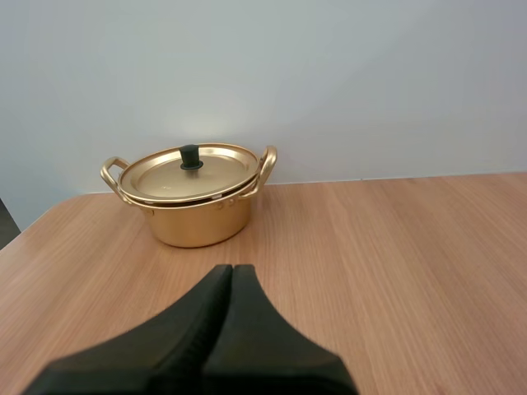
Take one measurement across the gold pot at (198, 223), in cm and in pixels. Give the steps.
Physical size ≈ 11.9 cm
Edges: (185, 146), (202, 246)
Size in pixels = √((202 − 185)² + (246 − 146)²) = 101 px
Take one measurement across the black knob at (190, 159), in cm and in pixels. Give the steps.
Physical size ≈ 2.9 cm
Edges: (189, 144), (192, 169)
Size in pixels = √((192 − 189)² + (169 − 144)²) = 25 px
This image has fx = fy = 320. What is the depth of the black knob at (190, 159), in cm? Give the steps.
Depth = focal length × physical size ÷ size in pixels = 320 × 2.9 ÷ 25 = 37.1 cm
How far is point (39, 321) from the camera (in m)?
0.292
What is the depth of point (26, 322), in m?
0.292
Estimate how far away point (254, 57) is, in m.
0.410
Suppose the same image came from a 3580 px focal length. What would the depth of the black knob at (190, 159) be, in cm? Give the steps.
Depth = focal length × physical size ÷ size in pixels = 3580 × 2.9 ÷ 25 = 415.3 cm
